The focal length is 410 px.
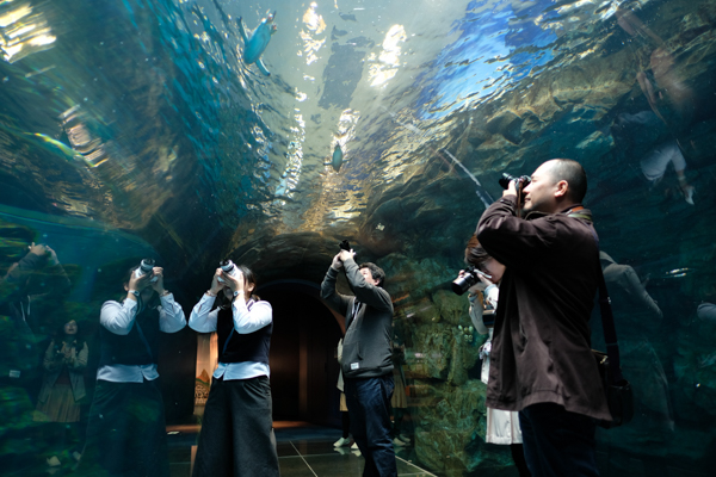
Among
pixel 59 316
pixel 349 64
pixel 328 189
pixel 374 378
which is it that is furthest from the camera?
pixel 328 189

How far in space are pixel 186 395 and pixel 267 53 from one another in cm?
419

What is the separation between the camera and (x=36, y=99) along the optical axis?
8.39ft

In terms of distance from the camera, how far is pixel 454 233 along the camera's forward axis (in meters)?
6.82

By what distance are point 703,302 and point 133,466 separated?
16.6 ft

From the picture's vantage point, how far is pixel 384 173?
7.18 m

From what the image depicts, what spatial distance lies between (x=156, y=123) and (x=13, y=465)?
2911 millimetres

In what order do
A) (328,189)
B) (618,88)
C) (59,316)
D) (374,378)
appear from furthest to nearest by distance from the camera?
1. (328,189)
2. (618,88)
3. (374,378)
4. (59,316)

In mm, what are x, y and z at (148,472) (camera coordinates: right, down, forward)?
(-1737, 1944, 3396)

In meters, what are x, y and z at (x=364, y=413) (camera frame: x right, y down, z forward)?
(0.05, 1.41, 3.29)

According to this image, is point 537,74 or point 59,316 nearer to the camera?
point 59,316

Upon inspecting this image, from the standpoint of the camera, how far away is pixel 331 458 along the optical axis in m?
6.51

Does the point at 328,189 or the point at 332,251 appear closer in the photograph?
the point at 328,189

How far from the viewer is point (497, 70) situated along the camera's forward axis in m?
5.26

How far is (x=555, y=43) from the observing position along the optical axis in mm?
4789

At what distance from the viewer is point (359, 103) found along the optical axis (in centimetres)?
594

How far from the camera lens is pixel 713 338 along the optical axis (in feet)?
11.9

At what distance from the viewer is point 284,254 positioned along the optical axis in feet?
31.4

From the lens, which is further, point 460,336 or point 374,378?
point 460,336

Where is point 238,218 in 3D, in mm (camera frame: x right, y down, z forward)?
(-2077, -341, 7094)

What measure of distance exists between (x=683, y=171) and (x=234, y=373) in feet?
14.9

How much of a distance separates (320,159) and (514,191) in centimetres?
531

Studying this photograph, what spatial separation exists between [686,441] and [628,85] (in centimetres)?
354
